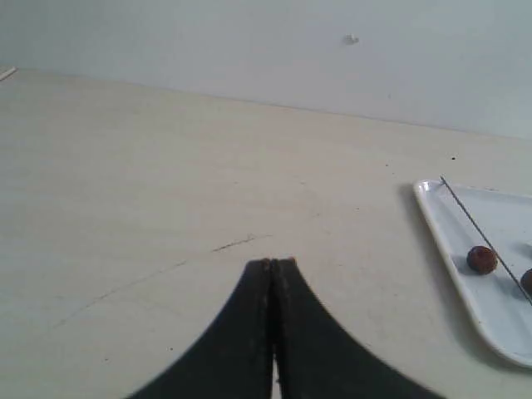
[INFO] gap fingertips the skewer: 43.4 cm
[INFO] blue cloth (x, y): no blue cloth visible
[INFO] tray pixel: (465, 292)
